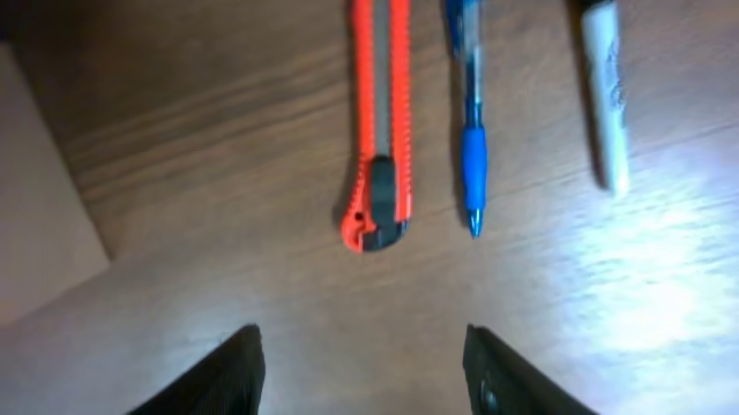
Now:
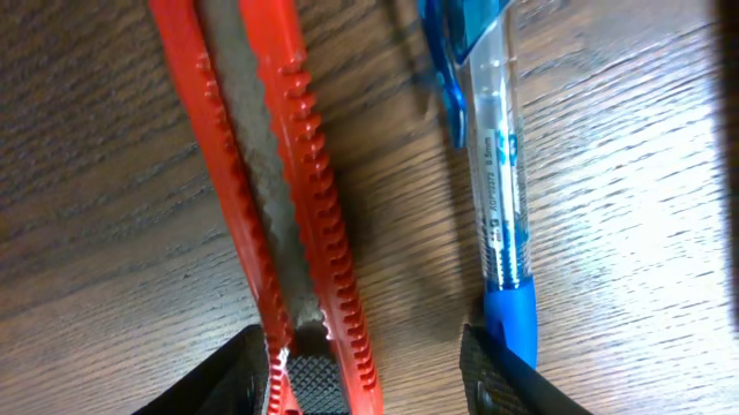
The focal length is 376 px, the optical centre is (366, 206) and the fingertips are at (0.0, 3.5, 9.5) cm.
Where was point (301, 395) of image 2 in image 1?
[374, 188]
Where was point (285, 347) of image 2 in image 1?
[369, 161]
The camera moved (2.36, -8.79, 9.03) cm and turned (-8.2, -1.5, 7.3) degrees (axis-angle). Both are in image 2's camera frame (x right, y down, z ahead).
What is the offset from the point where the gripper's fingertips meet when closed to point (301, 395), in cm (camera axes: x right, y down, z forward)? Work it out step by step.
In image 1: (374, 188)
Lens distortion: small
Without the rotation = (374, 188) rotated by (8.2, 1.5, -7.3) degrees = (378, 132)
Disparity in y = 132 − 395 = -263 px
Pixels from centre = 132 − 206 = -74 px
Depth = (focal length × move down − pixels from centre × move ahead) / disparity = (376 × (-8.79) − (-74) × 9.03) / (-263) = (-3305.04 − (-668.22)) / (-263) = -2636.82 / (-263) = 10.0 cm
Right of the camera = (x − centre x) × depth / focal length = (301 − 366) × 10.0 / 376 = -1.7 cm
Down from the camera = (y − centre y) × depth / focal length = (395 − 206) × 10.0 / 376 = 5.0 cm
From the fingertips = (right, down, depth) − fingertips = (-1.7, 5.0, 10.0) − (0.0, 3.5, 9.5) = (-1.7, 1.5, 0.5) cm
Would the fingertips close on that exact spot? maybe
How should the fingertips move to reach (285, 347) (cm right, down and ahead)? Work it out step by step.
In image 1: (369, 161)
Lens distortion: small
Without the rotation = (369, 161) rotated by (8.2, 1.5, -7.3) degrees = (370, 105)
Disparity in y = 105 − 347 = -242 px
Pixels from centre = 105 − 206 = -101 px
Depth = (focal length × move down − pixels from centre × move ahead) / disparity = (376 × (-8.79) − (-101) × 9.03) / (-242) = (-3305.04 − (-912.03)) / (-242) = -2393.01 / (-242) = 9.9 cm
Right of the camera = (x − centre x) × depth / focal length = (285 − 366) × 9.9 / 376 = -2.1 cm
Down from the camera = (y − centre y) × depth / focal length = (347 − 206) × 9.9 / 376 = 3.7 cm
From the fingertips = (right, down, depth) − fingertips = (-2.1, 3.7, 9.9) − (0.0, 3.5, 9.5) = (-2.1, 0.2, 0.4) cm
Would the fingertips close on that exact spot? maybe
